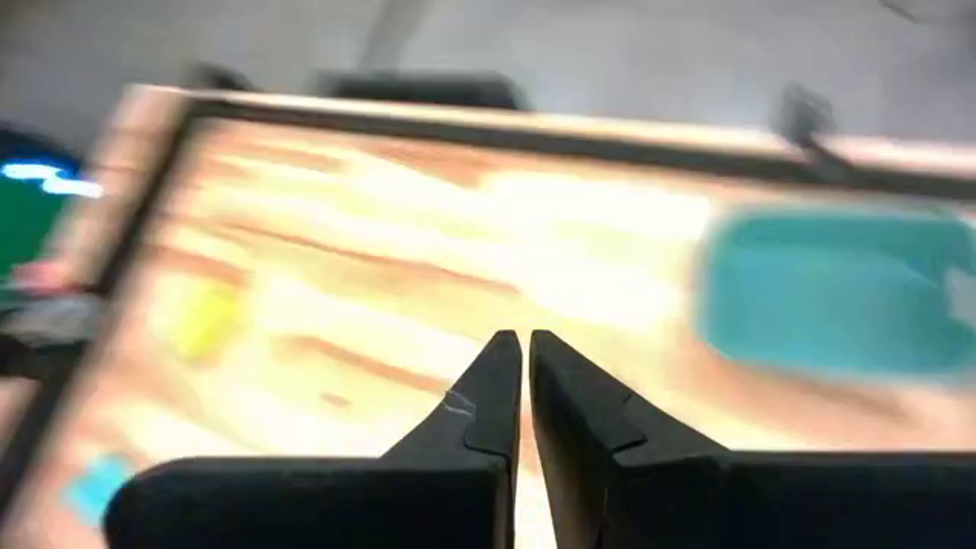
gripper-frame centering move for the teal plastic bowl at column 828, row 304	23.1 centimeters to the right and 8.7 centimeters down.
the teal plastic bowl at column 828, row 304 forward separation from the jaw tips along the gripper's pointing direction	22.1 centimeters.
